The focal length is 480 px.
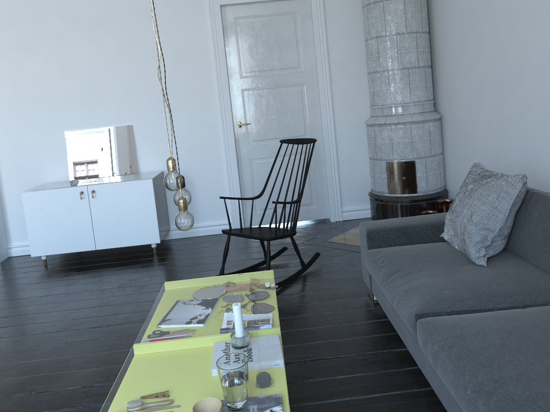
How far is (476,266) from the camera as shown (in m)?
2.54

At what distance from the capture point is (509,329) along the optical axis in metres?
1.86

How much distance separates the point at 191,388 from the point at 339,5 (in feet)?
24.7

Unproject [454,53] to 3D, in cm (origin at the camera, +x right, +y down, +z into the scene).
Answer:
(154, -131, 405)

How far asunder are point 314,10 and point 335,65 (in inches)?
23.4

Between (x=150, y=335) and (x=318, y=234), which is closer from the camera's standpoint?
(x=318, y=234)

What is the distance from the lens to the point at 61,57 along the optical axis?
4751 millimetres

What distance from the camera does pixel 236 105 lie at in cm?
498

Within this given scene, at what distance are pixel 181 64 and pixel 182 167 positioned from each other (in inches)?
41.9

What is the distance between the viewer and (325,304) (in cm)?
320

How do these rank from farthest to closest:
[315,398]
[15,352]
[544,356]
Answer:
1. [15,352]
2. [315,398]
3. [544,356]

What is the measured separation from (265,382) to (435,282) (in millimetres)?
8651

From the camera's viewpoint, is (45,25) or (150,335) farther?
(150,335)

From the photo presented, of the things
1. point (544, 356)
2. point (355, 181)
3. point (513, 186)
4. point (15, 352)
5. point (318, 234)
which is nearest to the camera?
point (544, 356)

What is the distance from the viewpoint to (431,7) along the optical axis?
439cm

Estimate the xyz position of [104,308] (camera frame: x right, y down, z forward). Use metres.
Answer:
(-1.20, 0.72, 3.52)

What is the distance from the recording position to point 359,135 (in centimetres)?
504

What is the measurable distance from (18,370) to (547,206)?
2917mm

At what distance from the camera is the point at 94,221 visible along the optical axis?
4542 millimetres

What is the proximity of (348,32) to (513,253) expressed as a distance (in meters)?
3.00

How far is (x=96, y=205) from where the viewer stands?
14.8 ft

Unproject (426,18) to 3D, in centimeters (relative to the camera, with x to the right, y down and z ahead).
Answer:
(140, -173, 432)

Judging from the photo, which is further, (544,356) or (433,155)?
(433,155)
